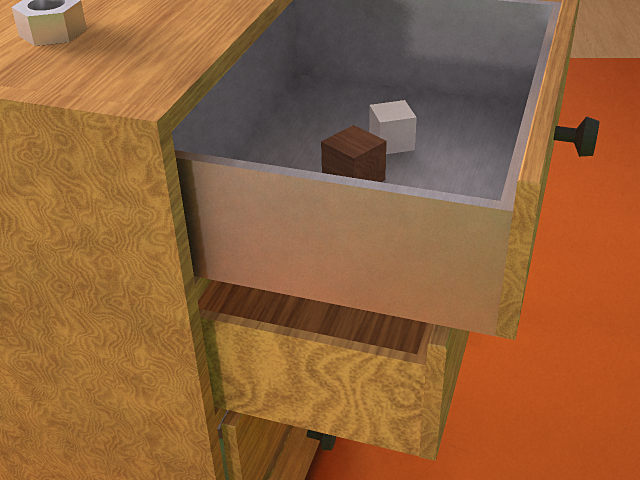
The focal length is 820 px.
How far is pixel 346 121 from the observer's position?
0.703 m

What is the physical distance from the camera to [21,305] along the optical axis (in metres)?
0.589

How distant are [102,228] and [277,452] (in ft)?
1.124

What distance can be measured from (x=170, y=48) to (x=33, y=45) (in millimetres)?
92

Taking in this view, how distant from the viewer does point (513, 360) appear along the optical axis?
103.2 cm

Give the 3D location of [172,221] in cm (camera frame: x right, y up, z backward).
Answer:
(-8.8, 1.1, -49.2)

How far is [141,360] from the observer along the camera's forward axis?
1.912ft

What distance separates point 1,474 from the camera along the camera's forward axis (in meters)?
0.751

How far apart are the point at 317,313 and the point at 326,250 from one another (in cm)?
21.2

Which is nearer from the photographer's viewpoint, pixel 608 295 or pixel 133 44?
pixel 133 44

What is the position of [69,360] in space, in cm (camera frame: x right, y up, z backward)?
(-18.6, -8.9, -61.1)

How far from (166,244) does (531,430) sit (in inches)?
23.36

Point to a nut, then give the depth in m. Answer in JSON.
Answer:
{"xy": [49, 22], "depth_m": 0.528}

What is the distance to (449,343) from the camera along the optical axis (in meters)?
0.525

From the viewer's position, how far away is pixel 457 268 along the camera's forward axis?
0.475 meters

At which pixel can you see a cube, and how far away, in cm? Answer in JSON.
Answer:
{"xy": [354, 155], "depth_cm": 59.4}

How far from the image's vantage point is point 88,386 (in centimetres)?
62.3

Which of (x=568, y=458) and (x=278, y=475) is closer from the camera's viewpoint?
(x=278, y=475)

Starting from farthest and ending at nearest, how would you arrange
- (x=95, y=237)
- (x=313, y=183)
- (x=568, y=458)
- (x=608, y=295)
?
(x=608, y=295) > (x=568, y=458) > (x=95, y=237) > (x=313, y=183)
